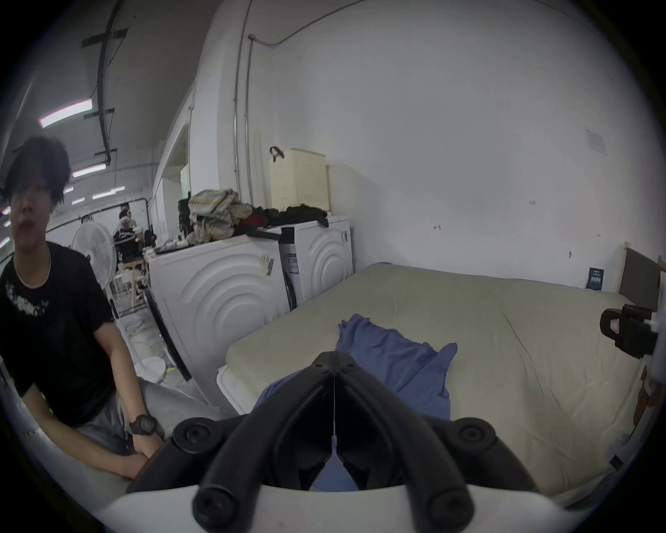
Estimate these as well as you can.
Please report the distance between the lens and pixel column 294, row 212. No need to be exact. Say it as you would aloud.

one hundred seven centimetres

Depth to pixel column 216, row 404, please. No need to be exact. Say it as you would aloud.

sixty-one centimetres

Is pixel column 272, row 140 nearer to the point the photo was taken from than pixel column 294, row 200? Reply YES or NO.

NO

Which one is more distant from the lens: pixel column 202, row 146 or pixel column 427, row 217?

pixel column 202, row 146

